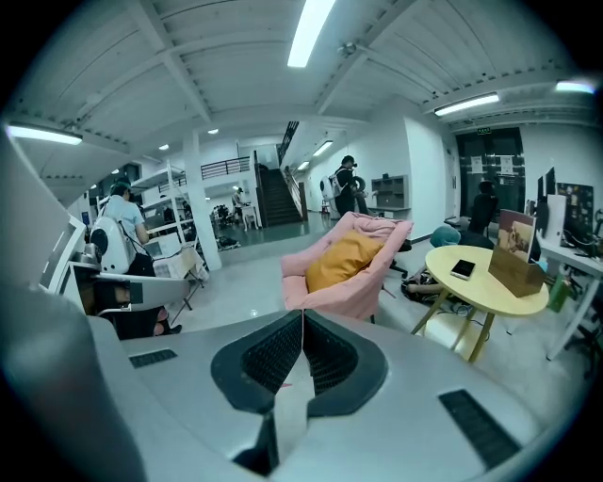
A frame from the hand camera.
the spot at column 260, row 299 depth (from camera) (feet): 5.0
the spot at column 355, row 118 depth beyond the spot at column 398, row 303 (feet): 3.8
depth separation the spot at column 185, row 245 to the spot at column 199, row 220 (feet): 1.2
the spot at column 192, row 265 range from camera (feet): 5.3
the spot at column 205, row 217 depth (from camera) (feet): 7.4
